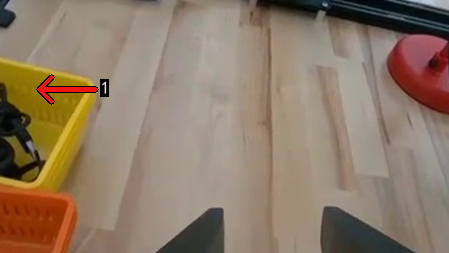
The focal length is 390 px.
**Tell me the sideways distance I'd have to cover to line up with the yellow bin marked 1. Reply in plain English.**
It comes to 18.4 cm left.

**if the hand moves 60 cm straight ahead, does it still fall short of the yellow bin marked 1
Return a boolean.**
false

